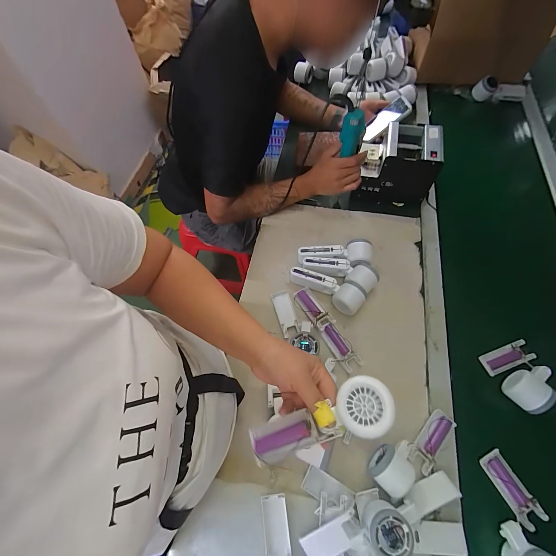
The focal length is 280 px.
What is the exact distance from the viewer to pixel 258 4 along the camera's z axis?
0.53 meters

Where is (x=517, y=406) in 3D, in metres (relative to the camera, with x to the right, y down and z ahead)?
(0.432, 0.231, 0.497)

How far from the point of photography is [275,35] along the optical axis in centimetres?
60.4

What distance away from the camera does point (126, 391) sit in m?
0.20

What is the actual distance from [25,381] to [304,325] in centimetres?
45.2

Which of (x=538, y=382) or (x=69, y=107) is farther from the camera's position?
(x=69, y=107)

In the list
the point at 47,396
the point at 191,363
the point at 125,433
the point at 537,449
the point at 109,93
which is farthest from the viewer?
the point at 109,93

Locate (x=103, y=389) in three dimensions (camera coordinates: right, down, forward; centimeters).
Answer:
(-11.8, 7.5, 18.6)

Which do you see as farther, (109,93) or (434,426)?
(109,93)

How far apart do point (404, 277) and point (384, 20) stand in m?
1.11

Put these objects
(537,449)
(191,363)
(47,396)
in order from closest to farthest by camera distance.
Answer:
(47,396)
(191,363)
(537,449)

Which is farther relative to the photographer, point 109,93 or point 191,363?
point 109,93

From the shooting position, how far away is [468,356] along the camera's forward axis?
0.56 meters

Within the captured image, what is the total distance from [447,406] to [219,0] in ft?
2.82

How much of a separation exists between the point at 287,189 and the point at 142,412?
0.60 meters

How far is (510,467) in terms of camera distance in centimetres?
45.9

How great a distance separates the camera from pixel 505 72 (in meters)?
0.88

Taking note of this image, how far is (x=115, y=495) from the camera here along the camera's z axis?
181mm

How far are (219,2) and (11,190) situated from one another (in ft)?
1.89

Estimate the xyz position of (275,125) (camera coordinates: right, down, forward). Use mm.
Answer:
(-12, -777, 1402)

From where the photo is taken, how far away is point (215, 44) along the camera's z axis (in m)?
0.60

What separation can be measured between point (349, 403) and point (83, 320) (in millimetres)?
248

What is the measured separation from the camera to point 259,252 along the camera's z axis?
69.2 cm
